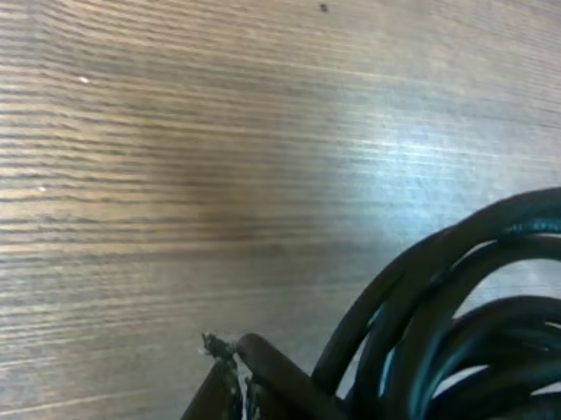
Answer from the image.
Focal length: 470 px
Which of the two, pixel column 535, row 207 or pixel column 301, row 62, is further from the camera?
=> pixel column 301, row 62
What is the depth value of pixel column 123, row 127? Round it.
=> around 13 centimeters
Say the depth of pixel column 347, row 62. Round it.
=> around 17 centimeters
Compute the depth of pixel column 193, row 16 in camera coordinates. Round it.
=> around 14 centimeters
